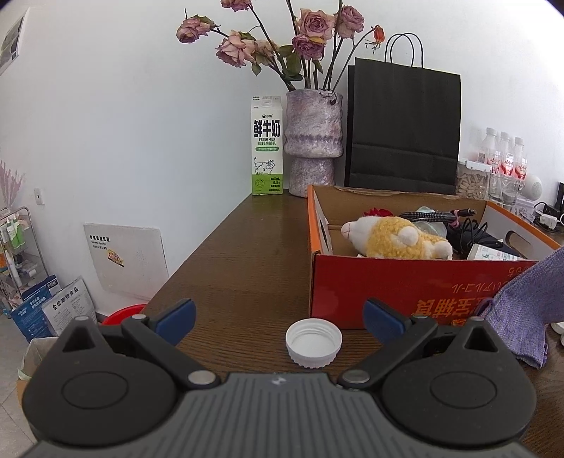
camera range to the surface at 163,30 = 22.2 inches
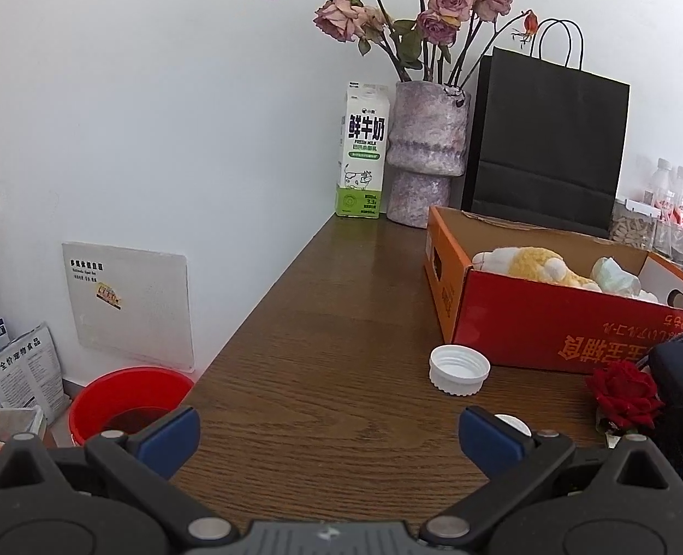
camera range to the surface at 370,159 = 26.4 inches
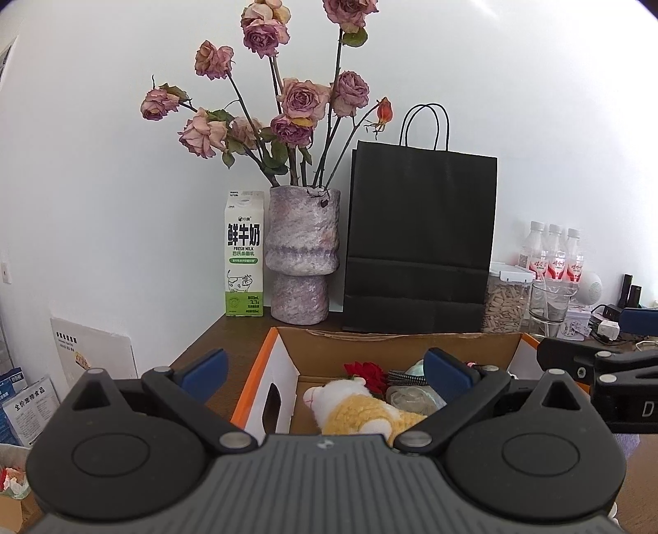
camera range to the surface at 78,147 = 24.5 inches
